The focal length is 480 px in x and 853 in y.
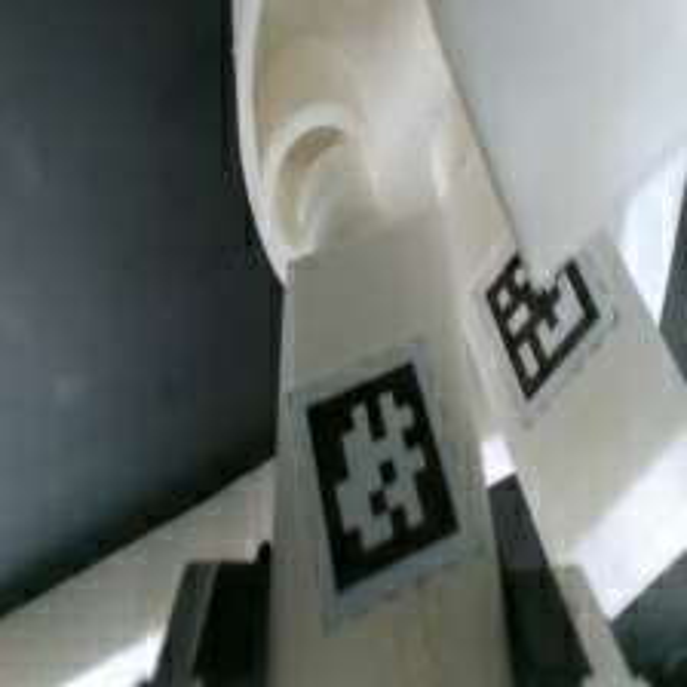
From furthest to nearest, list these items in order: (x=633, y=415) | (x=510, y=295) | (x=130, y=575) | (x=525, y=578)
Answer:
(x=130, y=575), (x=510, y=295), (x=633, y=415), (x=525, y=578)

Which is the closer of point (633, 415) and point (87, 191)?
point (633, 415)

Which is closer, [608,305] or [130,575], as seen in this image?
[608,305]

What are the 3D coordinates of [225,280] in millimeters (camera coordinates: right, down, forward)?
(-45, -12, 179)

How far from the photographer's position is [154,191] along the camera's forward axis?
159 millimetres

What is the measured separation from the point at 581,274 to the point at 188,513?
18.1 centimetres

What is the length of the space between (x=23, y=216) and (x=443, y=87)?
135 mm

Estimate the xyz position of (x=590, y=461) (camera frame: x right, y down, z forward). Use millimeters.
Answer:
(55, 16, 110)

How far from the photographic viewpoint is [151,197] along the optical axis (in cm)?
16.0

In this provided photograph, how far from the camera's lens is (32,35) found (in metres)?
0.133

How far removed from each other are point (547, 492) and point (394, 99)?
7.9cm

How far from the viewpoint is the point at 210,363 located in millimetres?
195

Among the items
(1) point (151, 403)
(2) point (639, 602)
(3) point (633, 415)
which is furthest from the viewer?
(2) point (639, 602)

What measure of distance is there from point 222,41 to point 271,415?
0.098 metres

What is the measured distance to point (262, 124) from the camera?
0.114 meters

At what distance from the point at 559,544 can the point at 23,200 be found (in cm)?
16.4

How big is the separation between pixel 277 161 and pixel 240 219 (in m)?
0.068

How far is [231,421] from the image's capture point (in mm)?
211

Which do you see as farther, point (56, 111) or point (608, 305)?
point (56, 111)

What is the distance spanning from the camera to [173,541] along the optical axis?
22.5 cm

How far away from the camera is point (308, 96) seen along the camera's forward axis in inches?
4.27

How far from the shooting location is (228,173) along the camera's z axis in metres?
0.162

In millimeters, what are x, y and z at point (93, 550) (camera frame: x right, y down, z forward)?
(-120, 56, 228)
